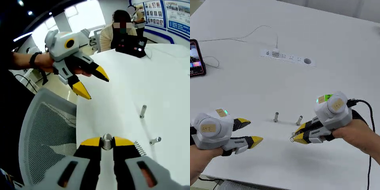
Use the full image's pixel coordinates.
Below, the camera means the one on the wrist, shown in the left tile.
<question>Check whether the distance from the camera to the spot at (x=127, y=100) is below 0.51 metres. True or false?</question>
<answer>True.</answer>
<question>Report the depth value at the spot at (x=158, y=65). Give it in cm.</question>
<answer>32.1 centimetres from the camera.</answer>
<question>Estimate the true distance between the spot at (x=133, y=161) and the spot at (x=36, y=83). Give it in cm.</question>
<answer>They're about 393.8 centimetres apart.</answer>
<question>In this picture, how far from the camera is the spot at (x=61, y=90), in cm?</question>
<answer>It's 191.4 centimetres away.</answer>
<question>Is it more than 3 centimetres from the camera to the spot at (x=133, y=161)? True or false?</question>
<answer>True.</answer>
